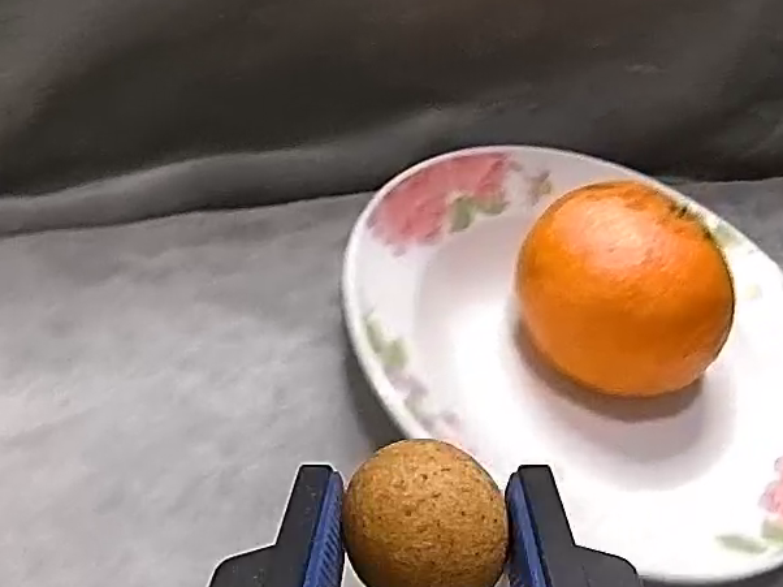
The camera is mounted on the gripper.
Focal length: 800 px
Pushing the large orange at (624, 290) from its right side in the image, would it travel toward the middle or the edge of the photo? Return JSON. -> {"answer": "the middle"}
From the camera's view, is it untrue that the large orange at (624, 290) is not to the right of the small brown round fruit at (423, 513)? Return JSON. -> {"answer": "yes"}
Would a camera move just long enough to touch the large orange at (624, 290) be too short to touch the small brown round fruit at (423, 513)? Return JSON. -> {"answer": "no"}
